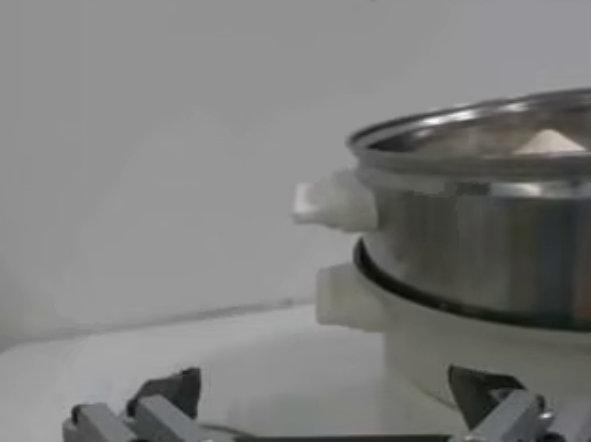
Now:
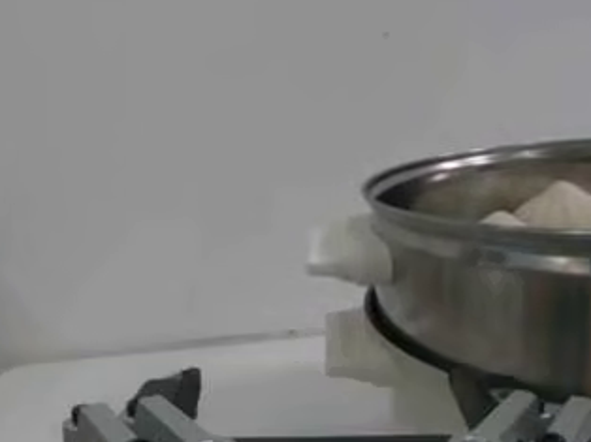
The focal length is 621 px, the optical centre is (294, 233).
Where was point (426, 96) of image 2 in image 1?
[412, 61]
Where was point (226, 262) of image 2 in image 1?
[220, 234]
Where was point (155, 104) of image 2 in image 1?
[143, 78]
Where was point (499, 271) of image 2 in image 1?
[482, 203]
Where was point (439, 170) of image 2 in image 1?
[424, 126]
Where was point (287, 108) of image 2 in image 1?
[274, 77]
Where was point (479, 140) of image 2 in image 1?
[466, 103]
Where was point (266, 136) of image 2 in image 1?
[255, 107]
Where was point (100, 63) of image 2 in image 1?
[86, 39]
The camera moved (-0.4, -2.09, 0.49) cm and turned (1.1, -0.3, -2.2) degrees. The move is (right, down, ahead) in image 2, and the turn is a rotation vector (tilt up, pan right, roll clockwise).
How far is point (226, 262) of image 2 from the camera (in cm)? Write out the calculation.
In image 1: (220, 234)
Lens distortion: small
With the camera's turn undone = (220, 234) rotated by (-1.1, 0.3, 2.2) degrees = (223, 243)
Shift in y = 243 - 262 = -19 px
Pixels from centre = 243 - 233 = 10 px
Depth = (focal length * move down - pixels from centre * move ahead) / shift = (621 * (-2.09) - 10 * 0.49) / (-19) = (-1297.89 - 4.9) / (-19) = -1302.79 / (-19) = 68.6 cm
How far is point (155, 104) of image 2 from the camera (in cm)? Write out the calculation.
In image 1: (143, 78)
Lens distortion: small
With the camera's turn undone = (143, 78) rotated by (-1.1, 0.3, 2.2) degrees = (153, 85)
Shift in y = 85 - 104 = -19 px
Pixels from centre = 85 - 233 = -148 px
Depth = (focal length * move down - pixels from centre * move ahead) / shift = (621 * (-2.09) - (-148) * 0.49) / (-19) = (-1297.89 - (-72.52)) / (-19) = -1225.37 / (-19) = 64.5 cm
